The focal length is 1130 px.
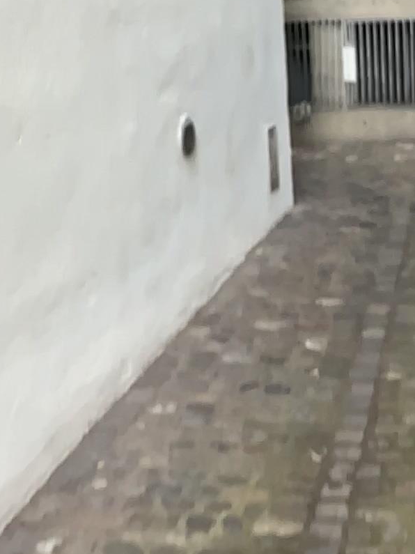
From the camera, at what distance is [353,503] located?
297 cm

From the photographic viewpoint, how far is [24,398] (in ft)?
10.3

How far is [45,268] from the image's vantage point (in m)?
3.22

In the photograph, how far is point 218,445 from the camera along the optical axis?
10.9 feet

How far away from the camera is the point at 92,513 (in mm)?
3024

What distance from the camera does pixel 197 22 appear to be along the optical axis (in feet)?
14.3

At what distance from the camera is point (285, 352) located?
3.95 meters

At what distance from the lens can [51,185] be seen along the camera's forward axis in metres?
3.23

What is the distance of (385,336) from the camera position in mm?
4004
